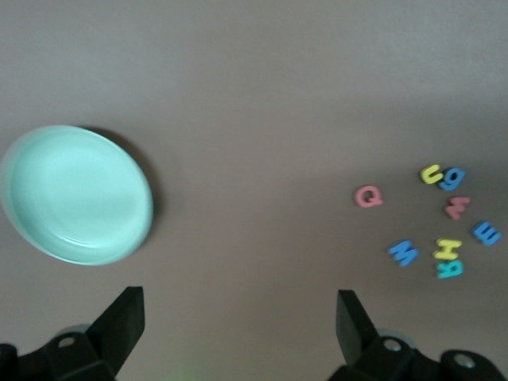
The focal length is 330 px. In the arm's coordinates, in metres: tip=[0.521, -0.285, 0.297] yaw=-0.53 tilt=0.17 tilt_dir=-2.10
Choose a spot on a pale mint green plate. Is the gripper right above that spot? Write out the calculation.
Pale mint green plate: pixel (76, 197)
Spot straight below the gripper: (254, 171)
Error right in the picture ≈ -0.256 m
Error up in the picture ≈ -0.033 m
Picture right, in the arm's axes = (cos(yaw), sin(yaw)) = (cos(-0.53), sin(-0.53)) = (0.863, -0.506)
Picture up, in the arm's axes = (-sin(yaw), cos(yaw)) = (0.506, 0.863)
Move = error right * picture right + error up * picture up = -0.256 * (0.863, -0.506) + (-0.033) * (0.506, 0.863) = (-0.238, 0.101) m
Target = tip + move = (0.521, -0.285) + (-0.238, 0.101) = (0.283, -0.184) m
Length of the move = sqrt((-0.238)^2 + 0.101^2) = 0.259 m
Lined up (within 0.02 m)? 0.259 >= 0.02, so no
